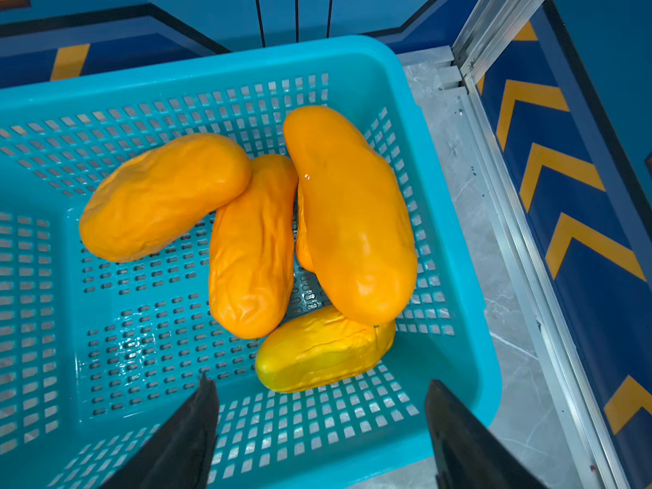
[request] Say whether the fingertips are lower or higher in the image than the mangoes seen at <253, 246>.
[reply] The fingertips are lower in the image.
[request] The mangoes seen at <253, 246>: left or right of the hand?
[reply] Horizontally, the mangoes seen at <253, 246> is offset from the gripper to the left.
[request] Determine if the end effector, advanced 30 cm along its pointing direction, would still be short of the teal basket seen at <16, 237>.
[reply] No
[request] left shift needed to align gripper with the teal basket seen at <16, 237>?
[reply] Yes
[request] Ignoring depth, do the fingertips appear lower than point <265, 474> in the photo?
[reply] No.
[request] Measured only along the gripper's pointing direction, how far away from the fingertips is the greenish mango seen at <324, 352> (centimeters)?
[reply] The approach depth from the fingertips to the greenish mango seen at <324, 352> is about 8.7 cm.
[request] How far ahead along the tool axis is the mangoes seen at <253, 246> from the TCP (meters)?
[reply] The mangoes seen at <253, 246> lies ahead of the gripper tips, along the gripper axis, by 0.123 m.
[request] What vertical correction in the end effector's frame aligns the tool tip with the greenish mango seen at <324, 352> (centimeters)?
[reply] The gripper's vertical error to the greenish mango seen at <324, 352>, expressed in its own frame, is 7.6 cm down.
